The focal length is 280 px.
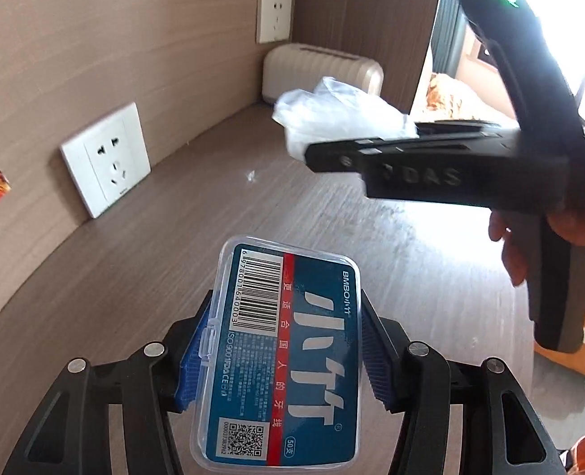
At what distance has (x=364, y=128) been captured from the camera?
0.471ft

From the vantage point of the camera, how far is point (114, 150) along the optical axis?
0.681ft

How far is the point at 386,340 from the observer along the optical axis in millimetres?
82

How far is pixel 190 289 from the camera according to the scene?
0.614 feet

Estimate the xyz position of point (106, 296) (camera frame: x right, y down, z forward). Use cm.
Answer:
(-14.1, 4.6, 17.3)

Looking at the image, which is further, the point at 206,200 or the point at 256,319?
the point at 206,200

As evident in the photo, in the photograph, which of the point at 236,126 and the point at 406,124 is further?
the point at 236,126

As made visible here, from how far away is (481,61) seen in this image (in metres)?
1.543

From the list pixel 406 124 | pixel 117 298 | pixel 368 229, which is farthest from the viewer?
pixel 368 229

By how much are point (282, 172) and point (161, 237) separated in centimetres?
14.0

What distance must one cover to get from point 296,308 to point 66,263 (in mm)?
223

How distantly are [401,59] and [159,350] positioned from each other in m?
0.460

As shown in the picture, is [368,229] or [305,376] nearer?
[305,376]

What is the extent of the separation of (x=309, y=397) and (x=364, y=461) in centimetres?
10.2

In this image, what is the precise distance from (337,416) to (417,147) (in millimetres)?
94

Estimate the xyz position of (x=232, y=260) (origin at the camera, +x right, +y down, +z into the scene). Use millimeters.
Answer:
(-20, 8, 93)

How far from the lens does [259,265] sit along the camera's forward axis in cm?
9.4

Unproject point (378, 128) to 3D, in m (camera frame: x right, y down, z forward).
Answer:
(0.049, -0.062, 0.143)

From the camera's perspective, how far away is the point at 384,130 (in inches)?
5.64

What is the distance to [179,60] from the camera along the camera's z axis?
0.231 m

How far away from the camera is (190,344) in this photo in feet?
0.253

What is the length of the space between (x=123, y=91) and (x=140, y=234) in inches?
5.33

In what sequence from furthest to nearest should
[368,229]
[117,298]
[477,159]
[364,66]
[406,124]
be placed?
[364,66] > [368,229] > [117,298] > [406,124] > [477,159]
